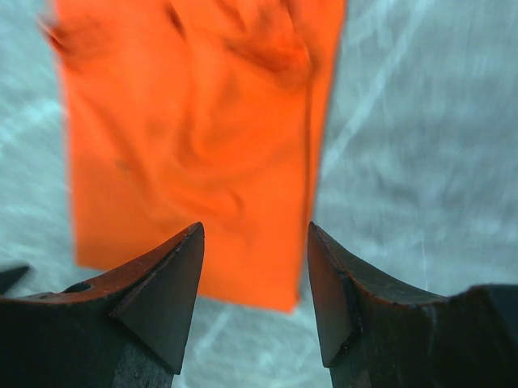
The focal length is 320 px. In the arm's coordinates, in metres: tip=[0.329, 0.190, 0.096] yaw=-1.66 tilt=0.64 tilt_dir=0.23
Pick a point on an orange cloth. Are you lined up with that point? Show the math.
Orange cloth: pixel (197, 97)
Going straight down, the gripper lands at: (285, 187)
Error right in the picture: about -0.061 m
Error up in the picture: about 0.062 m
Picture right, in the arm's axes = (cos(yaw), sin(yaw)) = (cos(-1.66), sin(-1.66)) = (-0.089, -0.996)
Picture up, in the arm's axes = (-sin(yaw), cos(yaw)) = (0.996, -0.089)
Move = error right * picture right + error up * picture up = -0.061 * (-0.089, -0.996) + 0.062 * (0.996, -0.089) = (0.067, 0.055) m
Target = tip + move = (0.329, 0.190) + (0.067, 0.055) = (0.396, 0.245) m
Distance to move = sqrt(0.067^2 + 0.055^2) = 0.087 m
Lined up (within 0.02 m)? 0.087 >= 0.02, so no
